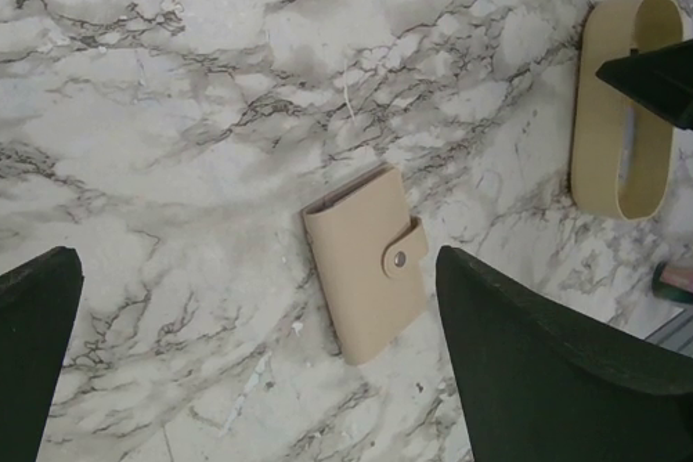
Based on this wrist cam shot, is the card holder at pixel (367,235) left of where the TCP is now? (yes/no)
No
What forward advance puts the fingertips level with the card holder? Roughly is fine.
Approx. 123 millimetres
